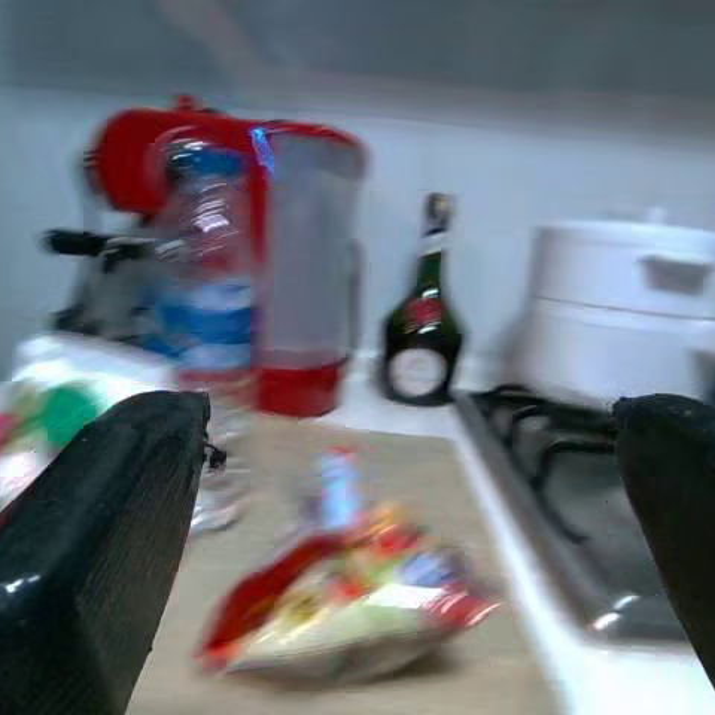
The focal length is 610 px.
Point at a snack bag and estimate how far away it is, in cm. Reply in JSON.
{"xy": [346, 598], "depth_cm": 20.4}
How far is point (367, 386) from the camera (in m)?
0.68
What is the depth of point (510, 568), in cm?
32.7
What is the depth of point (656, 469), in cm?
8.7
